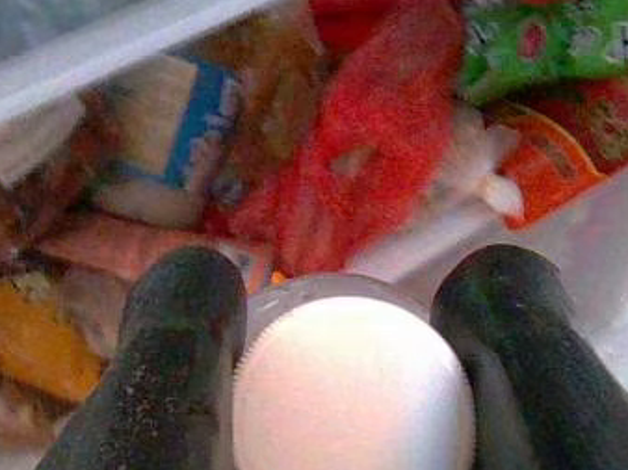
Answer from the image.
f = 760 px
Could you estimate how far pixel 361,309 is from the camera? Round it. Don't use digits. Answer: Nine centimetres.
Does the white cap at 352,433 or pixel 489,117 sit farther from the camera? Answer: Pixel 489,117.
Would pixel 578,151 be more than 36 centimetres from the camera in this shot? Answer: Yes.
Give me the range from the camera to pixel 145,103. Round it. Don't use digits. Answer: Forty-three centimetres.
